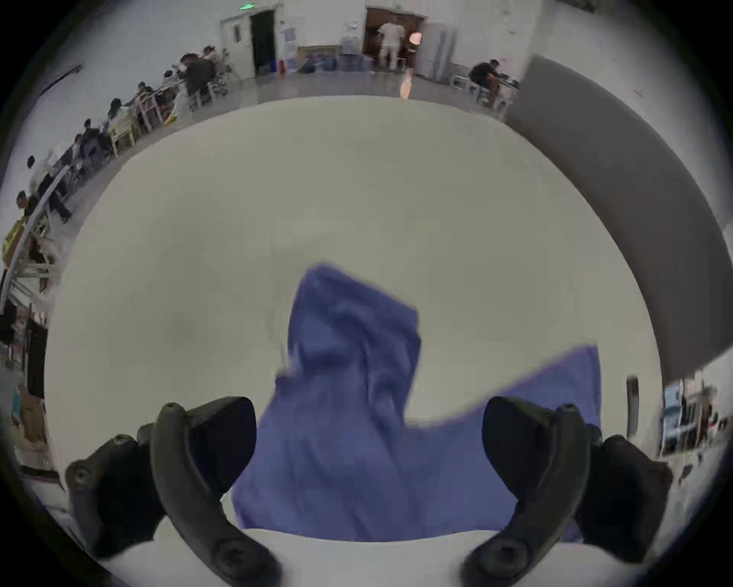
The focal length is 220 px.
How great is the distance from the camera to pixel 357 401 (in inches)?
8.18

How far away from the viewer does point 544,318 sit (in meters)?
0.255

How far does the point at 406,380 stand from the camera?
216mm

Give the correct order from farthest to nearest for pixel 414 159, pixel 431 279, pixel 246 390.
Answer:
pixel 414 159
pixel 431 279
pixel 246 390

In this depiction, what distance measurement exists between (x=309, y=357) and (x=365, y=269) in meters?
0.126

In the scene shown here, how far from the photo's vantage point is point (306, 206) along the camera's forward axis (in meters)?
0.322

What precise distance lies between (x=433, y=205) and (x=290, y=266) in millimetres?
254

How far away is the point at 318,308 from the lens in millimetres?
245

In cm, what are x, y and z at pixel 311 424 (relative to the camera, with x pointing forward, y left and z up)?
(19.2, 5.7, -13.2)

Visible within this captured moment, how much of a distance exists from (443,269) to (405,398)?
170 mm

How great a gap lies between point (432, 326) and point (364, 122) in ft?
2.051

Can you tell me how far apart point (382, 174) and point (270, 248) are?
25.1 cm

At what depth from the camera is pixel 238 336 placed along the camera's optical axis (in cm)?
22.2

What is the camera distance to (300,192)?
337 mm

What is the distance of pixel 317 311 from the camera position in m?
0.244

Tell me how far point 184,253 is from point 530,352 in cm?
53.6

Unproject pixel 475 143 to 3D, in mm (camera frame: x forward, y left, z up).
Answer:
(522, -342, 473)

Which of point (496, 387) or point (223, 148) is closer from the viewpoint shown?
point (496, 387)

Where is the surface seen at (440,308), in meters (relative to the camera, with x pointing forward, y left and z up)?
(0.253, -0.089, -0.017)

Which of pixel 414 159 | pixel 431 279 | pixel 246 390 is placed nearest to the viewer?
pixel 246 390

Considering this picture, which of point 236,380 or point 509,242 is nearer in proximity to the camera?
point 236,380

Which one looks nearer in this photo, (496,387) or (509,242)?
(496,387)

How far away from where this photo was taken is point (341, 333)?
23.4 centimetres
